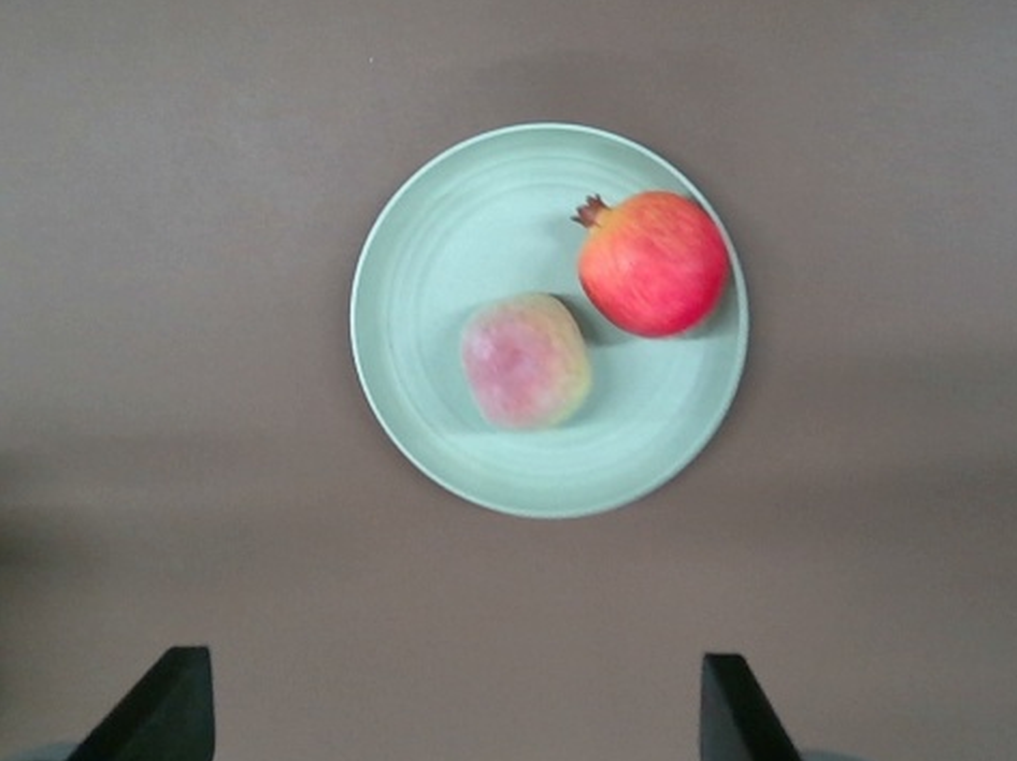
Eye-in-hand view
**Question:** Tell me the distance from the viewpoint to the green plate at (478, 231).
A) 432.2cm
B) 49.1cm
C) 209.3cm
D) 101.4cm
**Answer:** B)

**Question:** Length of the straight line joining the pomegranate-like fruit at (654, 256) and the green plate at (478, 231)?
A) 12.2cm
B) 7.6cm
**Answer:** A)

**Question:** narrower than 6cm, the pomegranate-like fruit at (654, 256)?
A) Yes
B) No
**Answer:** B)

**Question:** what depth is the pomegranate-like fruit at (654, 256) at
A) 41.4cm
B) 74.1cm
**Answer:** A)

